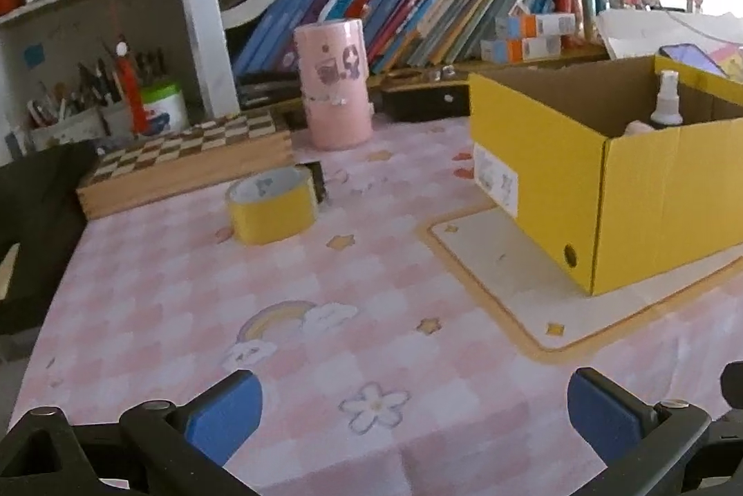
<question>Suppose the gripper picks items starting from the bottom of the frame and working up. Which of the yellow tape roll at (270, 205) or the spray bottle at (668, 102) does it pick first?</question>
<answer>the yellow tape roll</answer>
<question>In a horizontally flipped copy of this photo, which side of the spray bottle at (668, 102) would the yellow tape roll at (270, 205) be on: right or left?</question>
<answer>right</answer>
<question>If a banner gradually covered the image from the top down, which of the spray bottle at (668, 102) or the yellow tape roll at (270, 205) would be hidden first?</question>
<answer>the spray bottle</answer>
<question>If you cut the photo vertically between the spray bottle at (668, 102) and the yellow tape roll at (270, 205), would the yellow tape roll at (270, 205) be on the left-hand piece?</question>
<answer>yes</answer>
